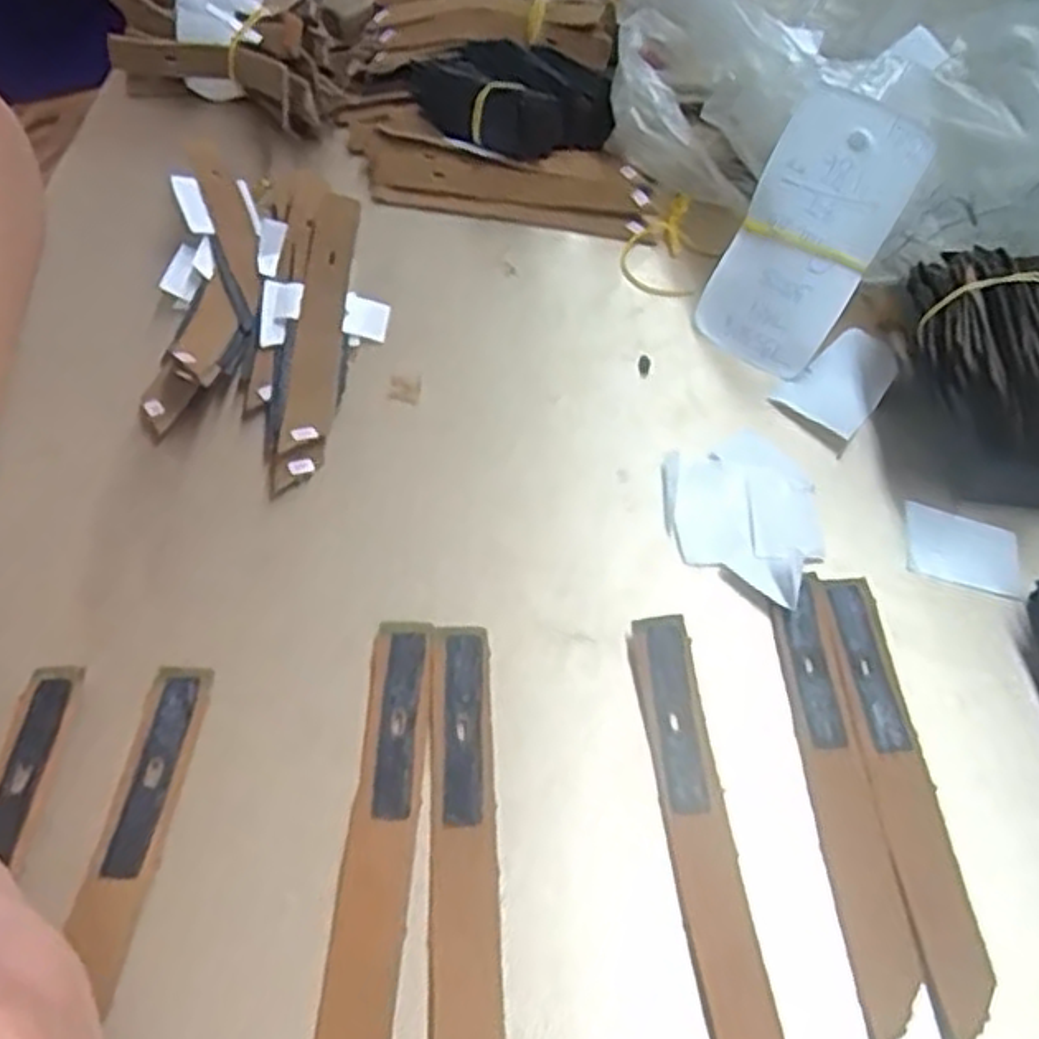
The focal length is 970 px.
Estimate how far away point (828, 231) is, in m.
0.358
